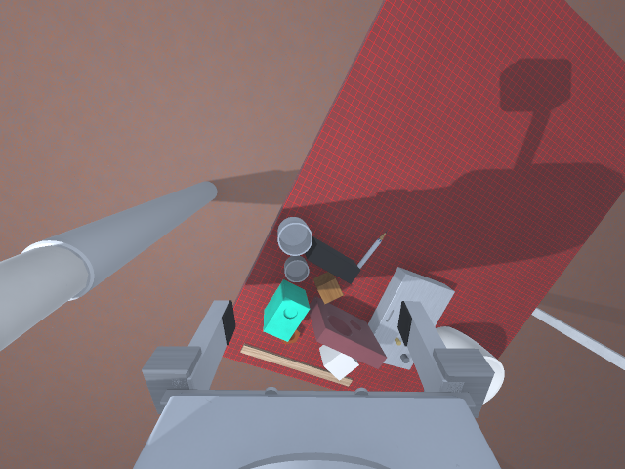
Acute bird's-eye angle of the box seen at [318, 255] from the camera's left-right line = 33°
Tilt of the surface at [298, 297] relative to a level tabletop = 89°
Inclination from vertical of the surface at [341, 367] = 90°
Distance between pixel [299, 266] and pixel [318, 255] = 2.1 inches
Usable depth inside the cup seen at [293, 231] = 1.5 inches
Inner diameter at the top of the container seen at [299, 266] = 1.3 inches
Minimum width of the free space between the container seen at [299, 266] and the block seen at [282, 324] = 0.4 inches
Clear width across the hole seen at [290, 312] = 0.8 inches
